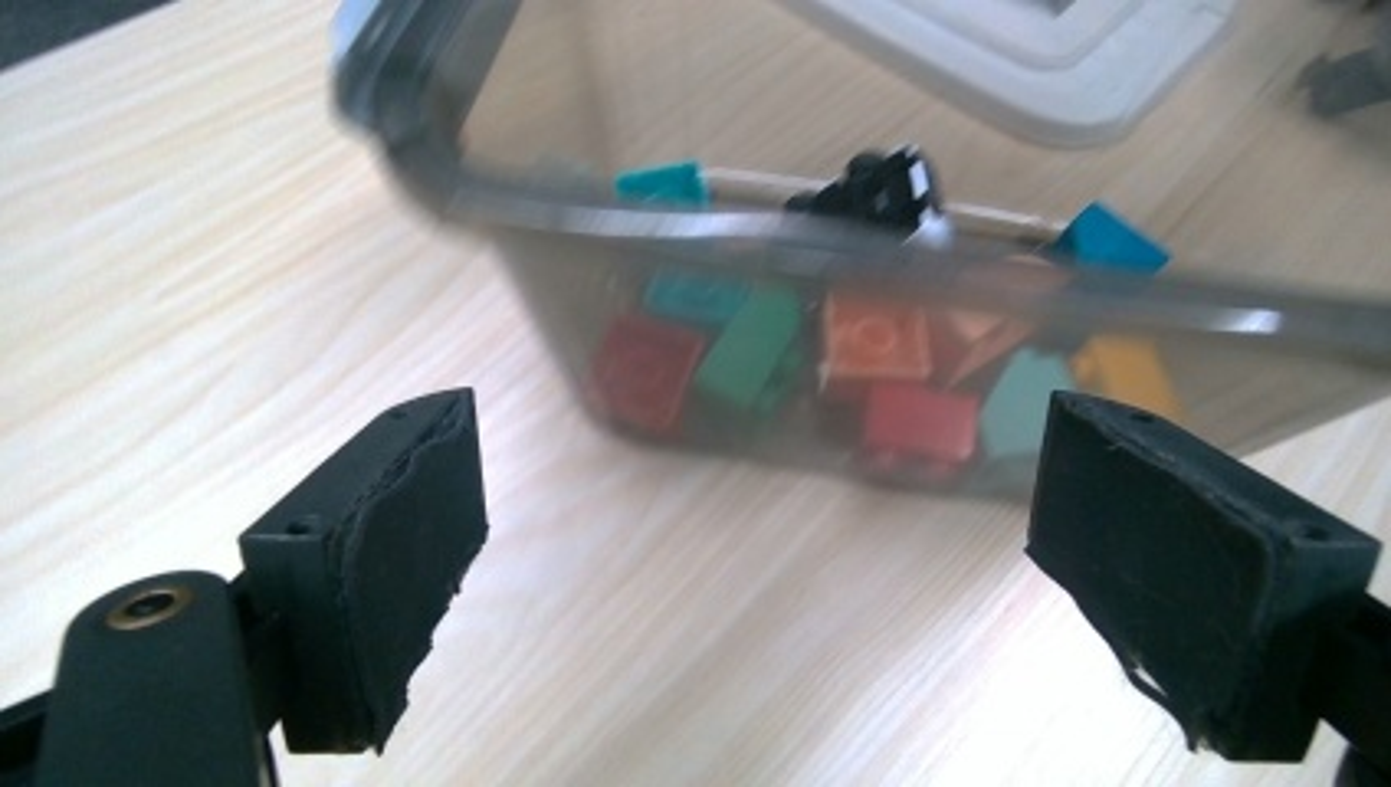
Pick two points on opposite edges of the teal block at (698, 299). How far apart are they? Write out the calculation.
Physical span ≈ 2.0 cm
Edge pixels: (648, 291), (738, 306)
Span in pixels = √((738 - 648)² + (306 - 291)²) = 91 px
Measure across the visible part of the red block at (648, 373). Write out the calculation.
Physical span ≈ 2.5 cm
Edge pixels: (599, 358), (686, 386)
Span in pixels = √((686 - 599)² + (386 - 358)²) = 91 px
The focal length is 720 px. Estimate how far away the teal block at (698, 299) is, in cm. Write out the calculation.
Distance = focal length × physical span / span in pixels = 720 × 2.0 / 91 = 15.8 cm
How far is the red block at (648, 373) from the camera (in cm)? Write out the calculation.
Distance = focal length × physical span / span in pixels = 720 × 2.5 / 91 = 19.8 cm
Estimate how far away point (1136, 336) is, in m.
0.118
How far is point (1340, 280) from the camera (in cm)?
27.8
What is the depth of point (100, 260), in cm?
28.1
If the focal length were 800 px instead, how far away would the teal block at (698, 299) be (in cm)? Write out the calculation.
Distance = focal length × physical span / span in pixels = 800 × 2.0 / 91 = 17.6 cm
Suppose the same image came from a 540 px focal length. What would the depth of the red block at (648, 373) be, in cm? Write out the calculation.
Distance = focal length × physical span / span in pixels = 540 × 2.5 / 91 = 14.8 cm
